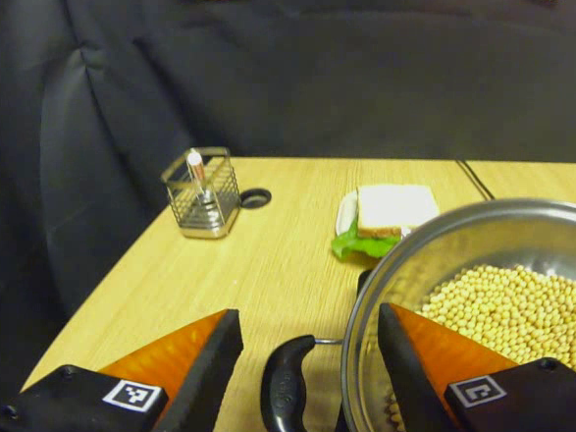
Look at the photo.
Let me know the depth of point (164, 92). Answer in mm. 585 mm.
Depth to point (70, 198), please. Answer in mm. 555 mm.
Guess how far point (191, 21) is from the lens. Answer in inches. 17.8 in.
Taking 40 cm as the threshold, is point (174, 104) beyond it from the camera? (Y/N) Y.
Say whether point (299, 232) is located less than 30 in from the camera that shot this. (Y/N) Y.
